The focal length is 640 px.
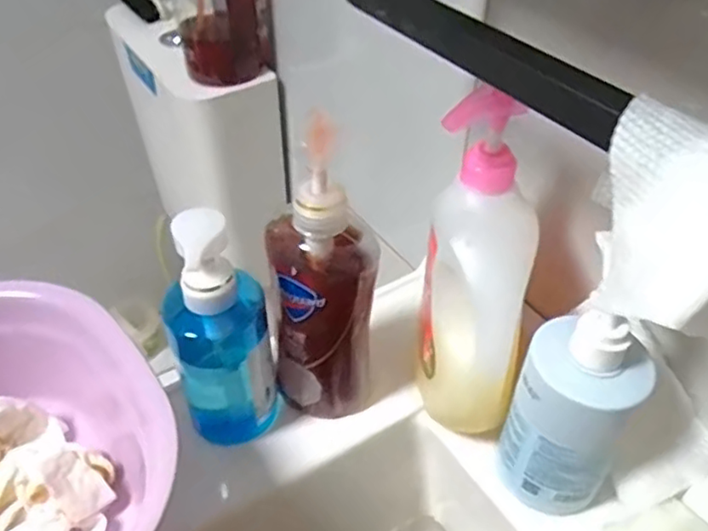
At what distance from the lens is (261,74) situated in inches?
30.99

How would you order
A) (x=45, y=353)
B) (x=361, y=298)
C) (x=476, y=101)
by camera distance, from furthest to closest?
(x=45, y=353) > (x=361, y=298) > (x=476, y=101)

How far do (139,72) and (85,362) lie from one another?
0.518 meters

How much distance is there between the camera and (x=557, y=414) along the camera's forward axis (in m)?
0.395

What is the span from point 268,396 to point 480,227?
0.198 metres

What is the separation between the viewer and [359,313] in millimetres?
434

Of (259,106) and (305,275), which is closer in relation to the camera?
(305,275)

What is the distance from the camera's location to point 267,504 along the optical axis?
0.466 meters

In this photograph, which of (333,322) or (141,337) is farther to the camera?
(141,337)

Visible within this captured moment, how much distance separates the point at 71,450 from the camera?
0.432 m

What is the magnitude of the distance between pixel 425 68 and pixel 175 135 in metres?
0.344

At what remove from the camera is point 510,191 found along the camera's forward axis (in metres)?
0.419

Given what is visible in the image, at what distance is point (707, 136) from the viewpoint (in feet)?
0.794

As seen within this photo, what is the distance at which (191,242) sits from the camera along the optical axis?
0.369 m

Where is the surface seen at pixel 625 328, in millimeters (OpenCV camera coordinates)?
(155, 36, 367)

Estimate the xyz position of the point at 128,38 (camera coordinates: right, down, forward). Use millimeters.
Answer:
(-313, -315, 880)

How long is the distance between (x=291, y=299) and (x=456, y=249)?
0.376 ft

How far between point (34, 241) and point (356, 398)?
4.651 feet

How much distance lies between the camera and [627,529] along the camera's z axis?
42.0 centimetres

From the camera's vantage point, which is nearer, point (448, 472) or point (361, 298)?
point (361, 298)

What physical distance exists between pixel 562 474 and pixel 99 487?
30.5cm

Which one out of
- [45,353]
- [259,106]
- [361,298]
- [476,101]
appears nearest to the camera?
[476,101]

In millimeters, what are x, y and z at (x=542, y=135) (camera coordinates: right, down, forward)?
(144, -99, 490)
